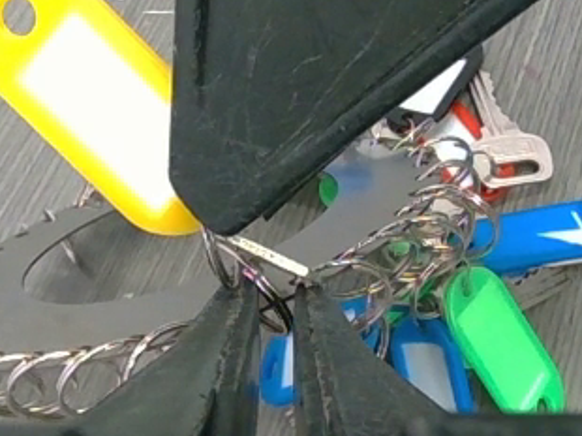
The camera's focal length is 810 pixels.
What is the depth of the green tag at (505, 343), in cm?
20.0
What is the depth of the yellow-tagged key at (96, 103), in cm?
12.2
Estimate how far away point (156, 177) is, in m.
0.121
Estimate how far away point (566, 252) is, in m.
0.213
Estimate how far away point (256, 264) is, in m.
0.150
